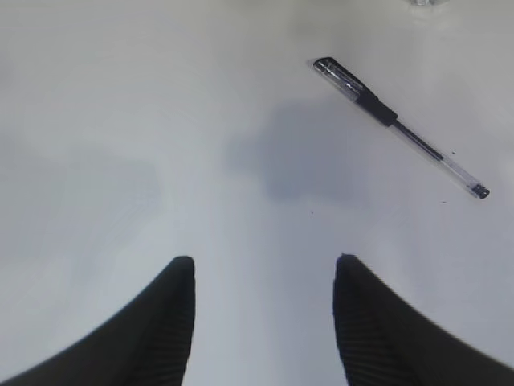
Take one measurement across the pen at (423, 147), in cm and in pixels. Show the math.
True size ~ 15.1 cm
Endpoints: (318, 59), (483, 198)
Apparent size = sqrt((483 - 318)**2 + (198 - 59)**2) = 216 px
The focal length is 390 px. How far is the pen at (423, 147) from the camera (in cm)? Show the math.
Depth = focal length * true size / apparent size = 390 * 15.1 / 216 = 27.3 cm
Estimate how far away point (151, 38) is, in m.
0.27
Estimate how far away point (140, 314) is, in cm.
8.5
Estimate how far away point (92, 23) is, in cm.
26.6
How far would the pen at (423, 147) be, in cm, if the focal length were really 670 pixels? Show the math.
Depth = focal length * true size / apparent size = 670 * 15.1 / 216 = 46.8 cm
